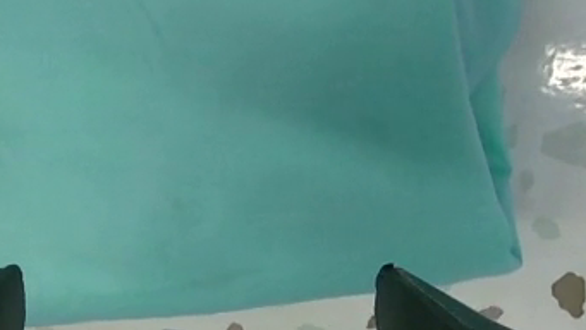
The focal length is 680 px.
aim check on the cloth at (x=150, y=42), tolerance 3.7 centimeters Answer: Yep
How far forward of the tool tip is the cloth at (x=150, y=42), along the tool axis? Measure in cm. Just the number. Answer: 8.5
